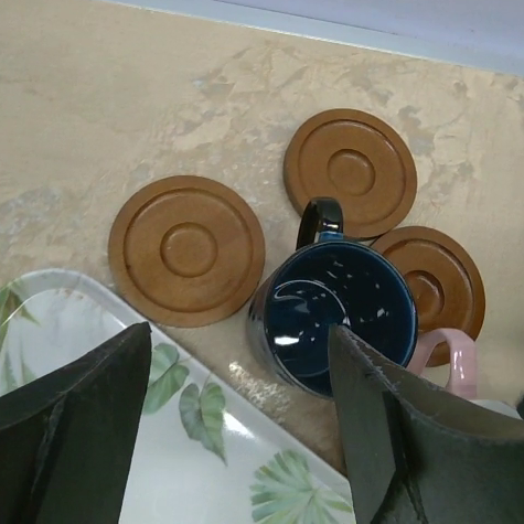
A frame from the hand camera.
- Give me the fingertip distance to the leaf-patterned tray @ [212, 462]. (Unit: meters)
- Approximately 0.172 meters.
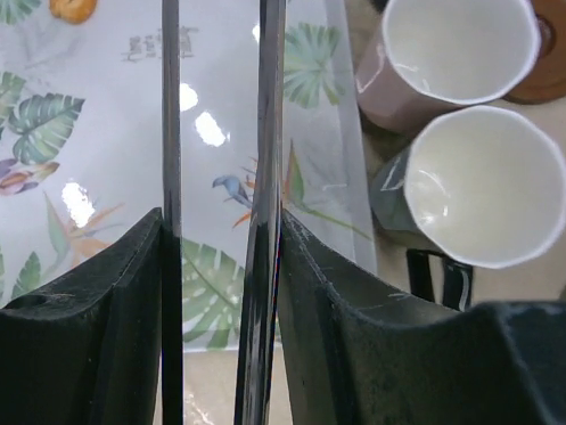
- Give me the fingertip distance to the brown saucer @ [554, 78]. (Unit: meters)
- Approximately 0.326 meters.
